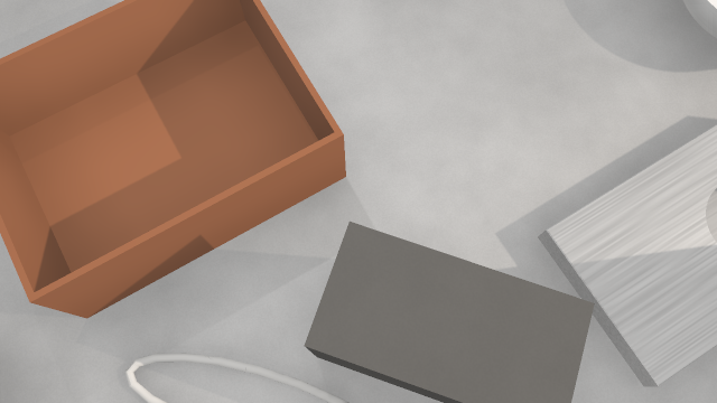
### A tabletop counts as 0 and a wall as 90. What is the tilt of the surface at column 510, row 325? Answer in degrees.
0 degrees

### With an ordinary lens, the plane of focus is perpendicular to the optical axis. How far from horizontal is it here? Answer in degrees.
17 degrees

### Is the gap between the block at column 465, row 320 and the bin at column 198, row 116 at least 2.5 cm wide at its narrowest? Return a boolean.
true

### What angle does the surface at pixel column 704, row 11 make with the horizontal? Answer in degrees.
64 degrees

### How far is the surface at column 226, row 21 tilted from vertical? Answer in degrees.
1 degree

